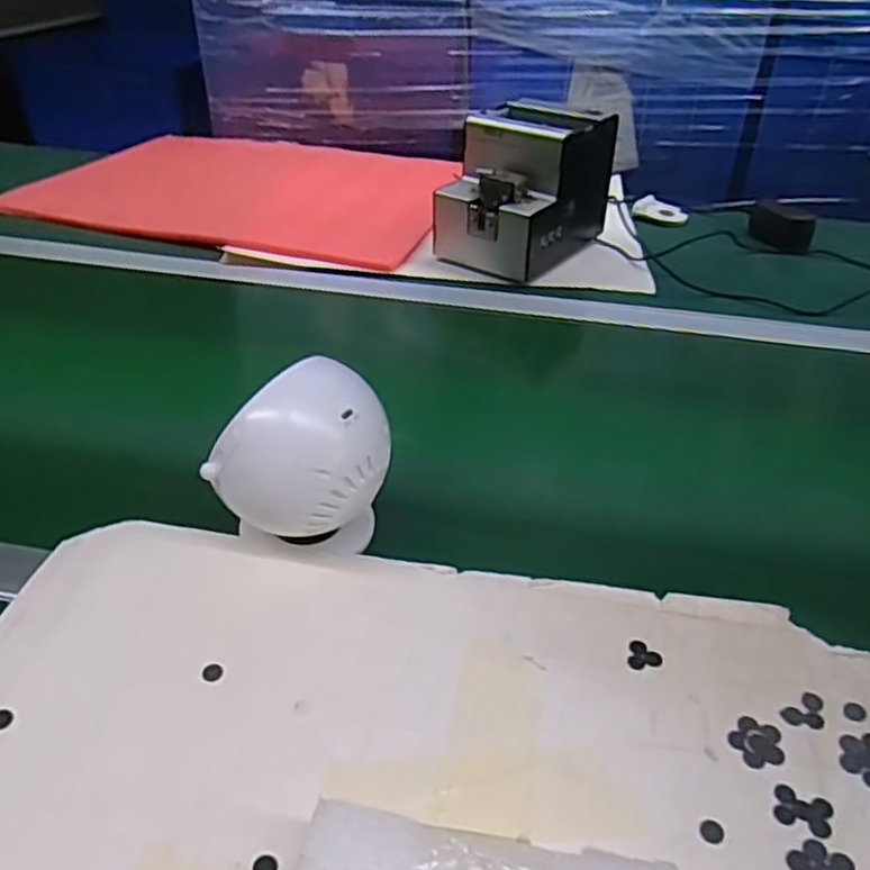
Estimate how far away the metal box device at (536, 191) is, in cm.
84.7
